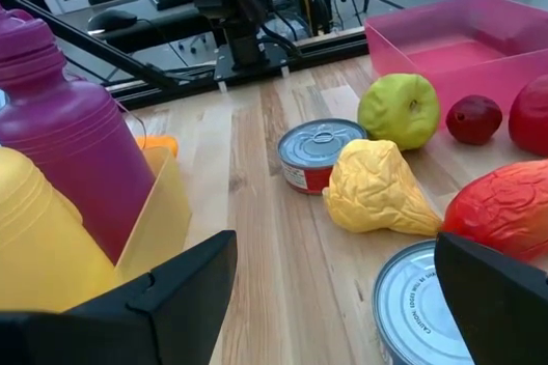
1. If someone said the yellow bottle at (42, 268) is to the right of the green apple in this photo, would they be wrong?
a) no
b) yes
b)
2. Would the claim 'the green apple sits to the left of the purple bottle at (58, 122) from the camera's view' be a mistake?
a) no
b) yes
b)
3. To set a cup down as far from the yellow bottle at (42, 268) as possible, which side of the image should it go on, right or left?
a) left
b) right
b)
4. Would telling the robot to swing its gripper leftward in the camera frame send it away from it or toward it, with respect to the purple bottle at (58, 122)?
a) toward it
b) away from it
a)
